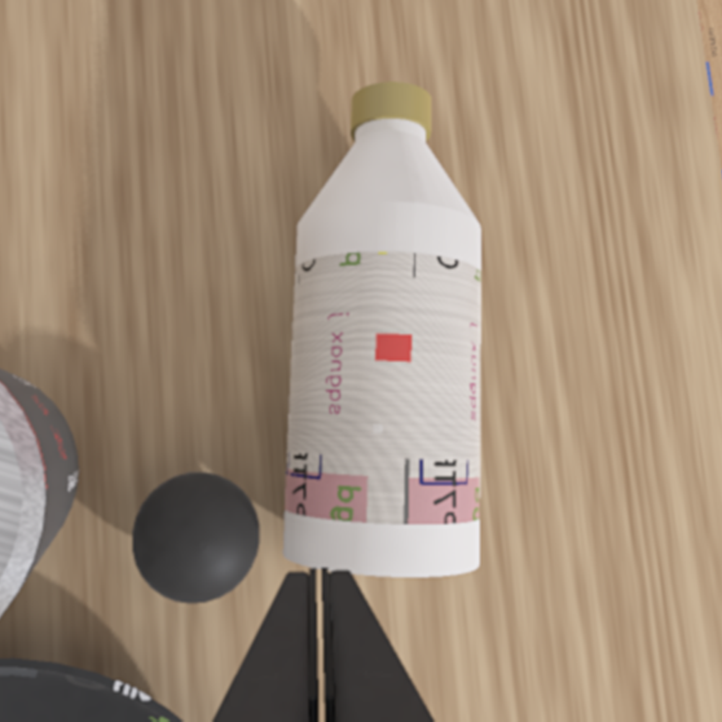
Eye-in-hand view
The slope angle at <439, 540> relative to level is 13°.
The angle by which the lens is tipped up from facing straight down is 19°.
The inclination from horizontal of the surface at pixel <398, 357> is 12°.
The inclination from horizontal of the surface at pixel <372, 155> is 48°.
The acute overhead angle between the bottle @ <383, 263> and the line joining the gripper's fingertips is 86°.
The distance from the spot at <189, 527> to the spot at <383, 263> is 4 inches.
